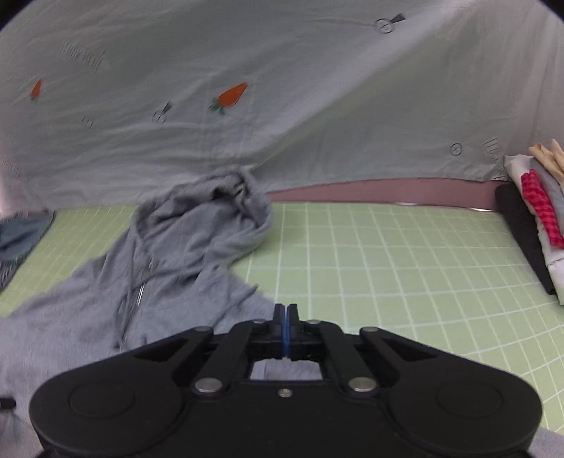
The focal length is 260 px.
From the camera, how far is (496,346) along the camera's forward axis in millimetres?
219

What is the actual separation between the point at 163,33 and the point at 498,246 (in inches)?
26.66

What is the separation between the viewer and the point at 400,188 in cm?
46.5

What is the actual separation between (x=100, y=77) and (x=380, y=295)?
58.5 cm

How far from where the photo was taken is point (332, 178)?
0.466 m

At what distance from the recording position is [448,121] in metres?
0.388

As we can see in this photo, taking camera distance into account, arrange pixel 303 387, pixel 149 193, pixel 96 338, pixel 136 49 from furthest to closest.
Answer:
pixel 149 193 → pixel 136 49 → pixel 96 338 → pixel 303 387

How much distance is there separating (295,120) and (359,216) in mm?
193

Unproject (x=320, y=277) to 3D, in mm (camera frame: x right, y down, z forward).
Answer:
(40, 48, 327)

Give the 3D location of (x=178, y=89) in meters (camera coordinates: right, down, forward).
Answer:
(-0.186, -0.251, 0.359)

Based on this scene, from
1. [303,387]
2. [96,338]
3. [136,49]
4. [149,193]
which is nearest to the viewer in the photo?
[303,387]

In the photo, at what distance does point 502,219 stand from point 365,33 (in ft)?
1.513

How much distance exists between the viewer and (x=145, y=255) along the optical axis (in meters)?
0.316

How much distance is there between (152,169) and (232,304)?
34.4 cm

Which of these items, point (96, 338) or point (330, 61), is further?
point (330, 61)

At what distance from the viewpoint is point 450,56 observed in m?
0.298

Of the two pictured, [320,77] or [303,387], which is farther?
[320,77]

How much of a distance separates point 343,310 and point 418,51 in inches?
16.02

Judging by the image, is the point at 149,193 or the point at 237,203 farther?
the point at 149,193

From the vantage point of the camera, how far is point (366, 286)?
311 mm

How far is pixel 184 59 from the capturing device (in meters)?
0.325

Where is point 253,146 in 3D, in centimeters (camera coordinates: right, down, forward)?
(-6.0, -15.6, 42.1)

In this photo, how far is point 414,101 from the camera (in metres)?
0.372
